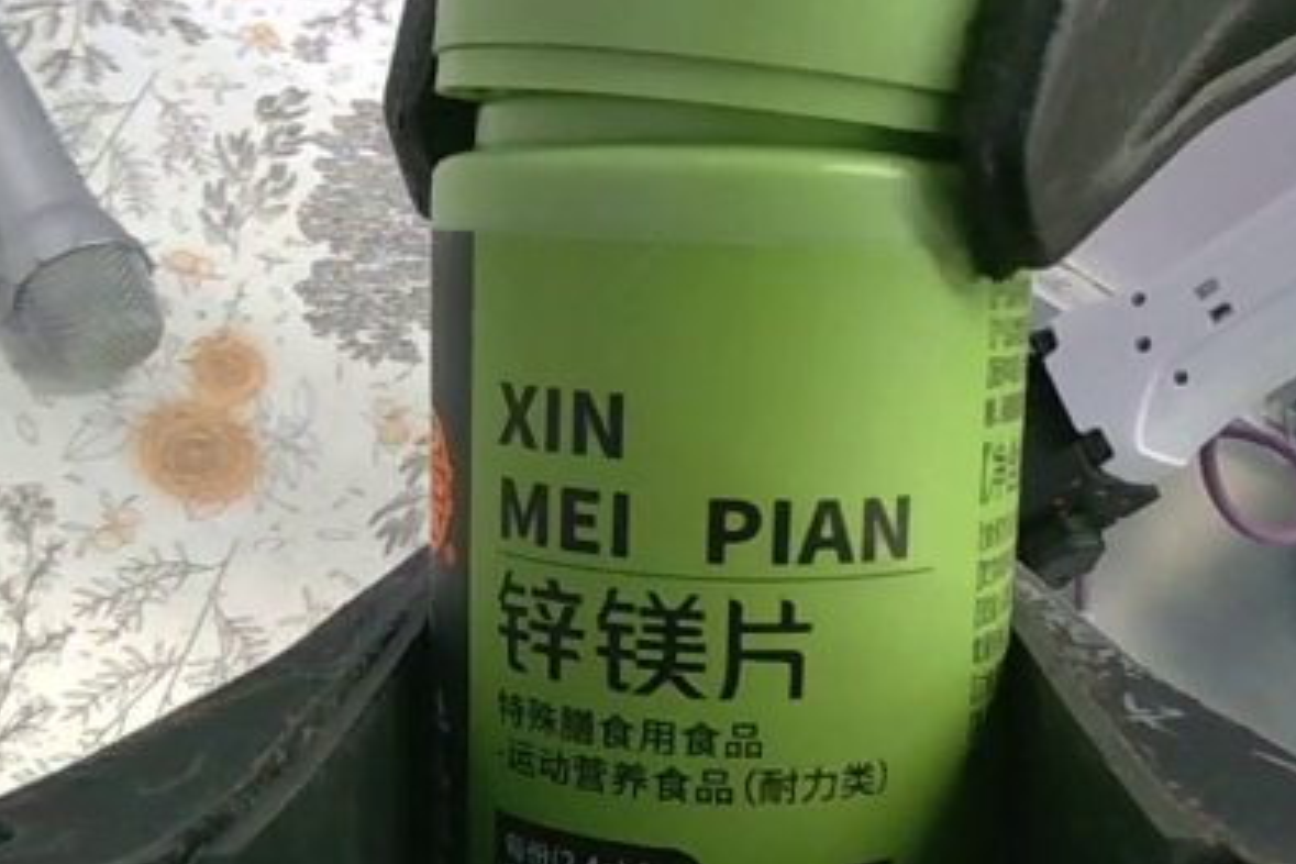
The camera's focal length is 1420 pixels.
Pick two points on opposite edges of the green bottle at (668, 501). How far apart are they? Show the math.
True span ≈ 4.5 cm
Edge pixels: (436, 501), (1014, 501)
Apparent span = 1014 − 436 = 578 px
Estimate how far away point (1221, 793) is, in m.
0.083
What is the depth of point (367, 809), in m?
0.104
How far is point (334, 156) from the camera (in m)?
0.633
